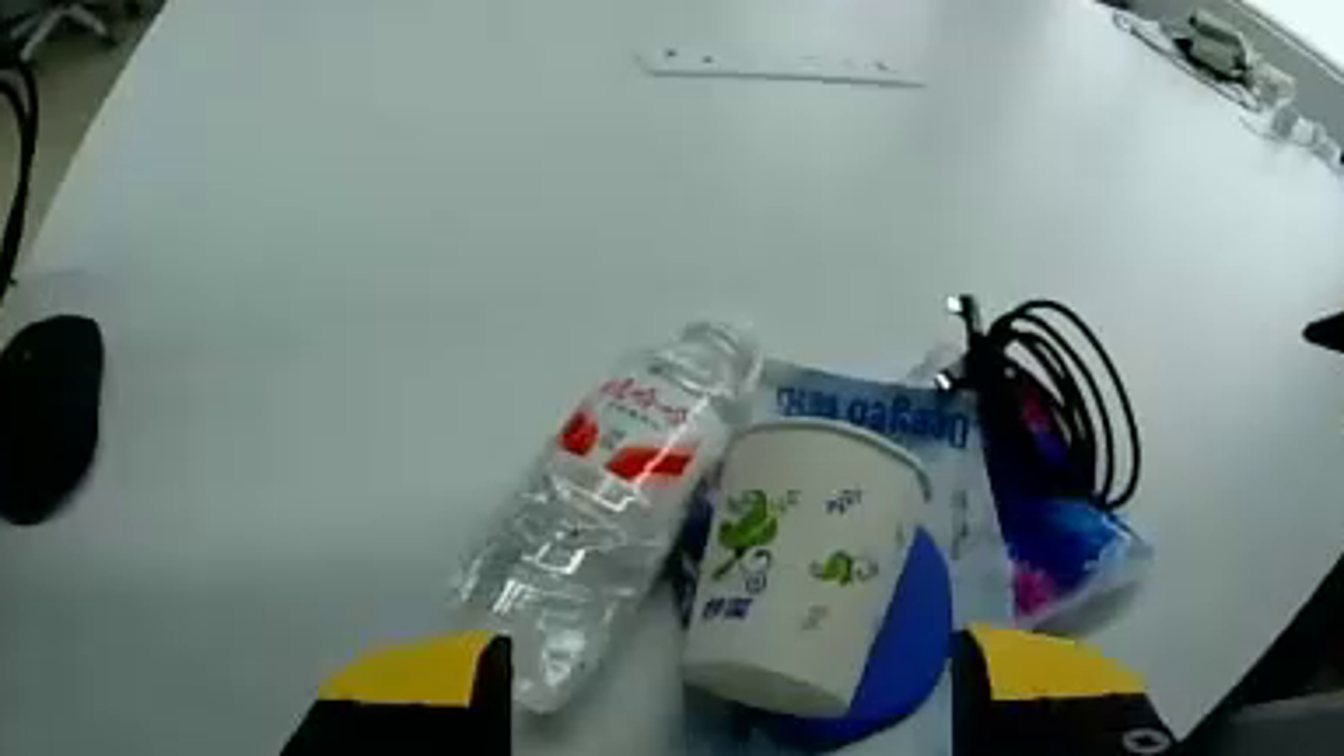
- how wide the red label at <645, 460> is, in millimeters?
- 42 millimeters.
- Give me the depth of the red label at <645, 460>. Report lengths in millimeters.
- 230 millimeters.
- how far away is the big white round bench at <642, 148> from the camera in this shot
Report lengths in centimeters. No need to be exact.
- 47 centimeters.
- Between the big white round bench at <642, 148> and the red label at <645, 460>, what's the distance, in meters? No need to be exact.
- 0.29 meters.
